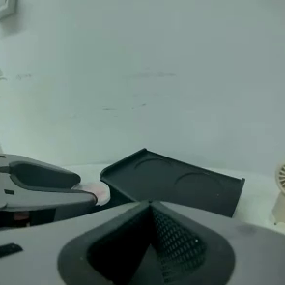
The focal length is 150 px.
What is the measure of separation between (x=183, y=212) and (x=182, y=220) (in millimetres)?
13

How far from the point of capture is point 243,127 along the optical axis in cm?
47.3

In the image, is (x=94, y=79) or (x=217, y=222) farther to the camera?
(x=94, y=79)

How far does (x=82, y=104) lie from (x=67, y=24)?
250 mm

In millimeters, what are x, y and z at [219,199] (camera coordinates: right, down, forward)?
(120, 92, 207)

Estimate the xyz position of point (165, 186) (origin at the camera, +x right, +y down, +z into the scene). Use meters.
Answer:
(0.041, 0.079, 0.259)

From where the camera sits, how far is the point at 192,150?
490 millimetres

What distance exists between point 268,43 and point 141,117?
0.547m

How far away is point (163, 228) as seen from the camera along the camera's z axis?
0.293 feet

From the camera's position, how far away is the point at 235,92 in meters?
0.425

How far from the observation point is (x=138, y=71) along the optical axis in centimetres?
39.4

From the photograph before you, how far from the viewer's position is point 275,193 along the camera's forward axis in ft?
0.897

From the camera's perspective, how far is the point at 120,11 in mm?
327

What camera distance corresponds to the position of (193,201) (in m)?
0.216

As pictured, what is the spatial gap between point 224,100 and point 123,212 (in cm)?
48.0

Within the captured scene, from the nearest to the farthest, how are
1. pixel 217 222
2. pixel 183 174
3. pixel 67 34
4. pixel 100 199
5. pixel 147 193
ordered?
pixel 217 222, pixel 100 199, pixel 147 193, pixel 183 174, pixel 67 34

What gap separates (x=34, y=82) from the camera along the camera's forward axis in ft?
1.264

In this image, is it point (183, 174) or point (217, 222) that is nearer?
point (217, 222)

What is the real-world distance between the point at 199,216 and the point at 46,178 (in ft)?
0.620

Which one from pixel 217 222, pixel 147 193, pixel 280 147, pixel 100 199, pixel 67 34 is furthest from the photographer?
pixel 280 147

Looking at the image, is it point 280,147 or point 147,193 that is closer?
point 147,193

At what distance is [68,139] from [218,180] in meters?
0.440

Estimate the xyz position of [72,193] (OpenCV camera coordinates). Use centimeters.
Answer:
(-7.1, 5.3, 14.0)
